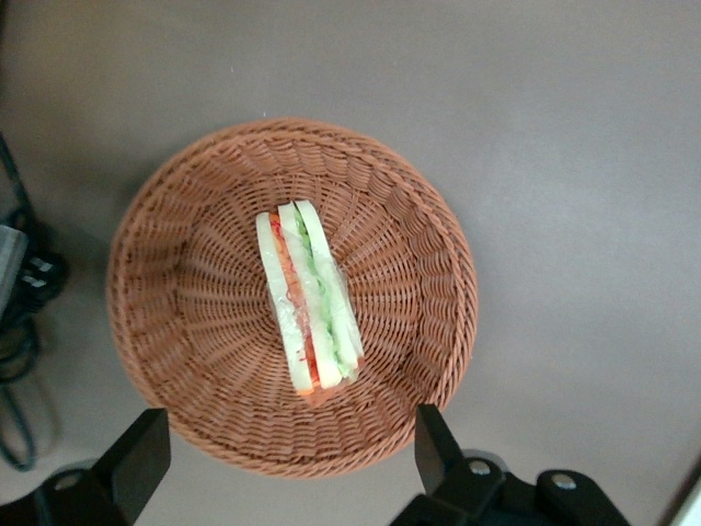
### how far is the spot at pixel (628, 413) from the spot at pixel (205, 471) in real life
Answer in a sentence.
Going straight from the spot at pixel (205, 471) to the spot at pixel (628, 413) covers 415 millimetres.

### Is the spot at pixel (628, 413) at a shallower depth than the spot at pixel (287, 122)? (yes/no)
no

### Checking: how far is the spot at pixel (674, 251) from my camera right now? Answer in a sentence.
The distance from the camera to the spot at pixel (674, 251) is 364 millimetres.

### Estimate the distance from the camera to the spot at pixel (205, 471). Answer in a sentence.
The scene depth at the spot at pixel (205, 471) is 428 millimetres.

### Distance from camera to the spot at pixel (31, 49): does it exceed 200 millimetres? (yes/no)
yes

